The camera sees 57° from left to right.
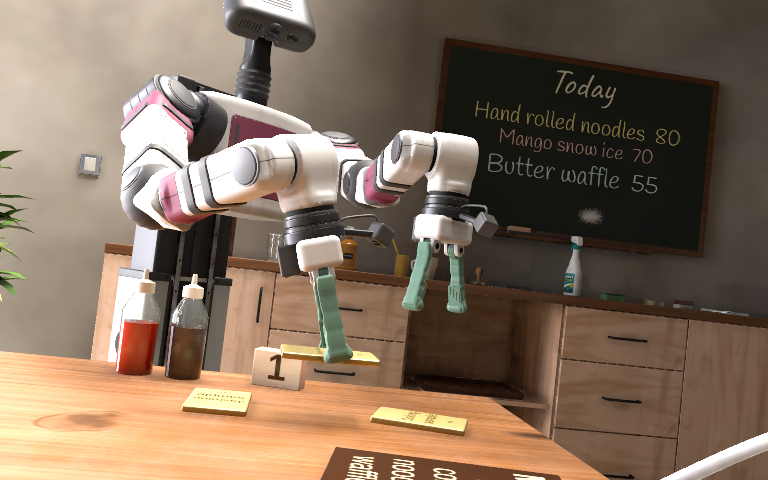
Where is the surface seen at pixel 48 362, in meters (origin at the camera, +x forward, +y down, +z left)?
(0.960, 0.167, 0.458)

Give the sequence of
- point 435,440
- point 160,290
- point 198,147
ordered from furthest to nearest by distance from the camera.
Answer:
1. point 160,290
2. point 198,147
3. point 435,440

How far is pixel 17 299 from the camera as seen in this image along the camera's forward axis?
296.4 cm

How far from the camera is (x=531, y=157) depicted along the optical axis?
3.258m

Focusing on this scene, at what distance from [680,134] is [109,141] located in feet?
8.599

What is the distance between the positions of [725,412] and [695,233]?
0.941 meters

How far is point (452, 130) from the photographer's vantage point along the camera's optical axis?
321.3 centimetres

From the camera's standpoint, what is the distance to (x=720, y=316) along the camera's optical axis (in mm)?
2749

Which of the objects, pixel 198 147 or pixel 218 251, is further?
pixel 218 251

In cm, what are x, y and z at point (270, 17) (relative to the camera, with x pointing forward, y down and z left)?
(127.5, -40.3, 20.6)

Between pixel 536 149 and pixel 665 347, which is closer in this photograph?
pixel 665 347

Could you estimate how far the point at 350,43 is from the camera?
10.450 ft

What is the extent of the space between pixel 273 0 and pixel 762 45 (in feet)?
9.925

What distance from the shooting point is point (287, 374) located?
964 mm

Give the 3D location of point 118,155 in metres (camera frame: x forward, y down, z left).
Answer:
(3.037, -0.365, 1.146)

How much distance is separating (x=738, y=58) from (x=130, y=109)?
321.9cm

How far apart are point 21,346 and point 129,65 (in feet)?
4.201

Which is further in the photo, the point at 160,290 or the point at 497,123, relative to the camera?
the point at 497,123

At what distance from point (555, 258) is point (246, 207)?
2270mm

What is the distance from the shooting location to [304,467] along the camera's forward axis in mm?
603

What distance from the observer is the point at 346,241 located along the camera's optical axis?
2.968m

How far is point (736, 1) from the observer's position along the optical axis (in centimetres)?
344.2

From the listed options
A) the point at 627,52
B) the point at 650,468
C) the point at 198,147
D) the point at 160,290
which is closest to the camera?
the point at 198,147
